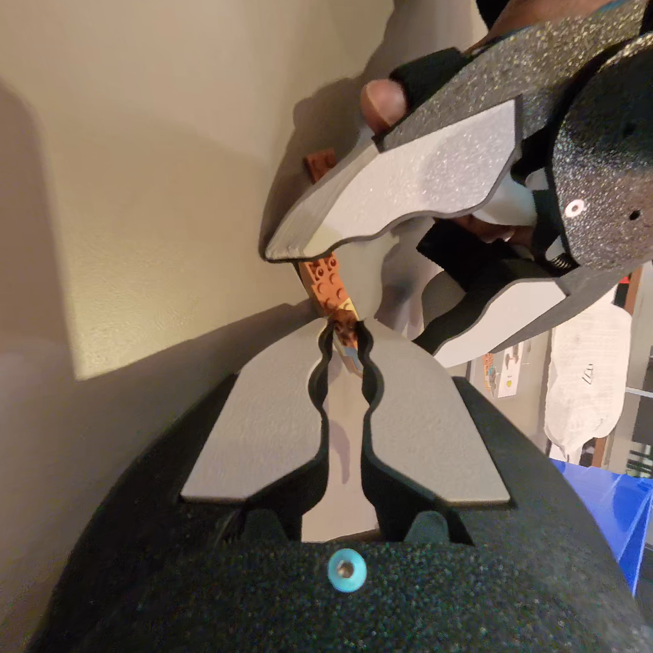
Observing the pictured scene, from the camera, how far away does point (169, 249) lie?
115 millimetres

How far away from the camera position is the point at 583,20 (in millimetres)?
85

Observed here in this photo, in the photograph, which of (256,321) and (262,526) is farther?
(256,321)

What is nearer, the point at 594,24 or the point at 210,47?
the point at 594,24

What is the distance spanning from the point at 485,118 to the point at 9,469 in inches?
6.63

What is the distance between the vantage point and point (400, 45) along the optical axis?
17.1cm

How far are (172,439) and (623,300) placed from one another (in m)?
1.93

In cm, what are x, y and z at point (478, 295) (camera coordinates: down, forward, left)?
(-1.3, 13.9, -6.7)

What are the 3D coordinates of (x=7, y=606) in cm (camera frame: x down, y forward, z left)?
(8.2, 9.5, 9.2)

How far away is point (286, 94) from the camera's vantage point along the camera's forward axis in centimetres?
13.6

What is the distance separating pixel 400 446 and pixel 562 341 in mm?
371

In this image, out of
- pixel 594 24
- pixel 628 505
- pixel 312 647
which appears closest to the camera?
pixel 312 647

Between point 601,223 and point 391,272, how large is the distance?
93 mm

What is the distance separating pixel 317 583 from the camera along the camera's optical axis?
0.05m

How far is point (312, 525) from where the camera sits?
163 millimetres

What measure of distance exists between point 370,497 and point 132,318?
92mm

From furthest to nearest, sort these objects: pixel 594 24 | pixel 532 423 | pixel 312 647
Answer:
pixel 532 423 → pixel 594 24 → pixel 312 647

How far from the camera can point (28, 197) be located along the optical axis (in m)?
0.09

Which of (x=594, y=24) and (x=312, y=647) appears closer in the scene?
(x=312, y=647)

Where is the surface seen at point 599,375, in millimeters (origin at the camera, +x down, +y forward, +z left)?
(64, 392, -351)

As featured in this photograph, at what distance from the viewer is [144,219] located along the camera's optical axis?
0.361 feet

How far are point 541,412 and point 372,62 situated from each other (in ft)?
1.25

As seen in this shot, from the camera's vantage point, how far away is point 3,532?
94 millimetres
